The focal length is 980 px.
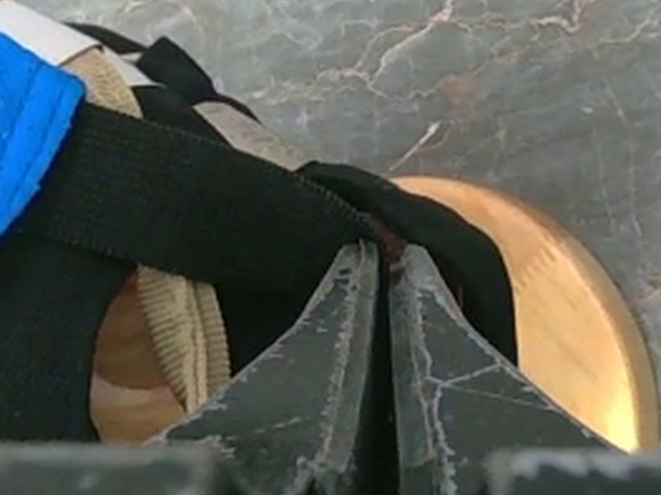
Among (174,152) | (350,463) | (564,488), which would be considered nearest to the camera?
(564,488)

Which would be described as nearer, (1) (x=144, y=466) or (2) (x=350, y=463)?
(1) (x=144, y=466)

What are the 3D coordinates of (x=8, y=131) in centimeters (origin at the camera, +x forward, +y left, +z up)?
(13.0, 4.2, 1.5)

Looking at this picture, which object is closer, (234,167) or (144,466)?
(144,466)

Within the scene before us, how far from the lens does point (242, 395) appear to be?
0.300 feet

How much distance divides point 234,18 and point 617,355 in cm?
20.7

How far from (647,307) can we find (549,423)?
8.77 inches

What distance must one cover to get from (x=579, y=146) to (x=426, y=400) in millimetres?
233

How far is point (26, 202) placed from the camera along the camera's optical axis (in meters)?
0.129

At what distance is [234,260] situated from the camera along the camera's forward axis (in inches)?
5.48

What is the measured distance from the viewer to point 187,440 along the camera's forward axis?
0.084m

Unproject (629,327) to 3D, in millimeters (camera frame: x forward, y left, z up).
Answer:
(289, -89, -24)

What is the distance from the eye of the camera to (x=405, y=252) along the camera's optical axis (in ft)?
0.468

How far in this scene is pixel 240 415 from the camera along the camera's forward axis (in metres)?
0.087

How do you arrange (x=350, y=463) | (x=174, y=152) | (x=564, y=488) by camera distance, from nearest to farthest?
(x=564, y=488) < (x=350, y=463) < (x=174, y=152)

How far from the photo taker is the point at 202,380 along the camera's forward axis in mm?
140

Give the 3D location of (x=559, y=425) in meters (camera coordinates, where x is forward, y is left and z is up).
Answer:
(0.084, -0.019, -0.015)

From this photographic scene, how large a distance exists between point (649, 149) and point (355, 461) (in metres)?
0.238

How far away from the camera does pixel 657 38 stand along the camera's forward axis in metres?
0.294

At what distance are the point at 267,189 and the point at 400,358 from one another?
0.139 feet

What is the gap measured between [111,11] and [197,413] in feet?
1.233

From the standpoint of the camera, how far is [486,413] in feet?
0.282
